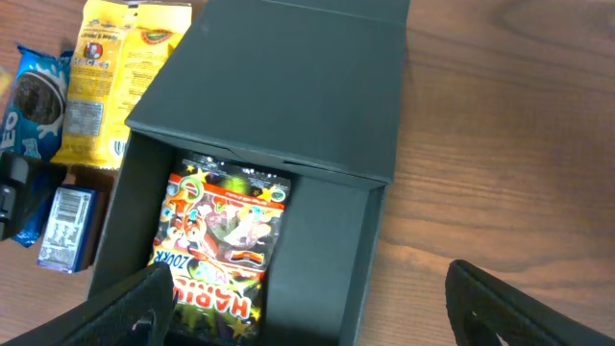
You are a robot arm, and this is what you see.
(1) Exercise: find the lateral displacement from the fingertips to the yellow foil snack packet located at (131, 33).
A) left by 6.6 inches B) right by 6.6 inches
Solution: A) left by 6.6 inches
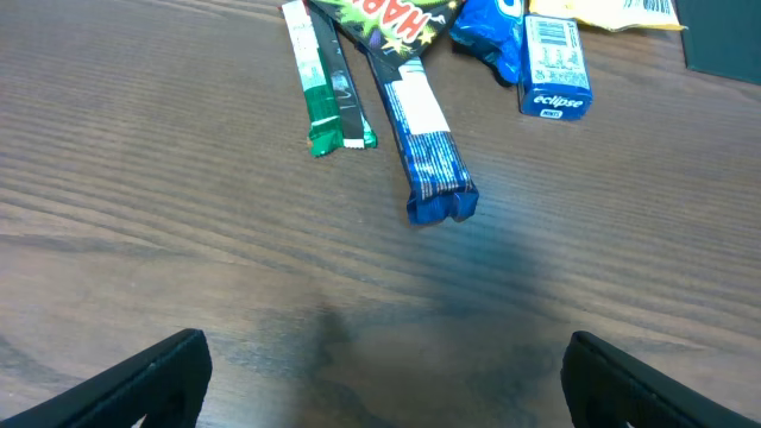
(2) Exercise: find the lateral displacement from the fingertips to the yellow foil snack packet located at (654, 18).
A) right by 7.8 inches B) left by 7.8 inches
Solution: A) right by 7.8 inches
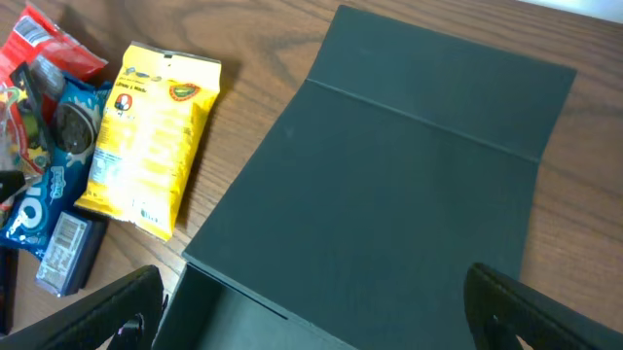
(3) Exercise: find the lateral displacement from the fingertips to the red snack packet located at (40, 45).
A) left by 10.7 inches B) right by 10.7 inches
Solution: A) left by 10.7 inches
